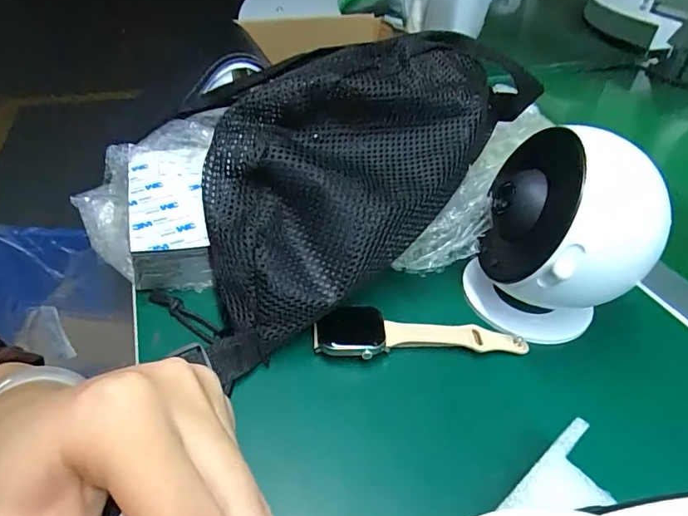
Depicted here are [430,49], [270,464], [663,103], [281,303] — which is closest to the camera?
[281,303]

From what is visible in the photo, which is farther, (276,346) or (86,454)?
(276,346)

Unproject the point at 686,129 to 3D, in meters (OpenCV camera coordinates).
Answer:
(0.558, -0.211, 0.770)

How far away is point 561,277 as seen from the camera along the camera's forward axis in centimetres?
24.4

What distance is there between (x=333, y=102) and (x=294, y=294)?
0.392ft

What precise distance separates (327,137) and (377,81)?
0.148 feet

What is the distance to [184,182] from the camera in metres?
0.349

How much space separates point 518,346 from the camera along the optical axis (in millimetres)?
298

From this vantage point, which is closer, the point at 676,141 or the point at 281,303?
the point at 281,303

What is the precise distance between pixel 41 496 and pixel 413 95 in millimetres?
273

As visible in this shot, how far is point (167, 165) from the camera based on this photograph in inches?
14.03

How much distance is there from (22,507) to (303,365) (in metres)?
0.188

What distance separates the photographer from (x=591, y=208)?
24.4cm

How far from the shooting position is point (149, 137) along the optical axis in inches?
14.86

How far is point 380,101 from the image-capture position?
288mm

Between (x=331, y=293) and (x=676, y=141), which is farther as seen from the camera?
(x=676, y=141)

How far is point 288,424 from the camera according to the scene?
289 millimetres

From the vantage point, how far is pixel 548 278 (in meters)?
0.255

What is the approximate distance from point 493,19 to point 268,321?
4.592 ft

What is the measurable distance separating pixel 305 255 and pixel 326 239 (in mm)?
15

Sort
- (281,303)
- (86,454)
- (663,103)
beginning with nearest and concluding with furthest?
(86,454), (281,303), (663,103)

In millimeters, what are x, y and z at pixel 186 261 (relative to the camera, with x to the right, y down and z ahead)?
(-103, 2, 300)

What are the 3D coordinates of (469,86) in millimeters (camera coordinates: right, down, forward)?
(86, -118, 317)
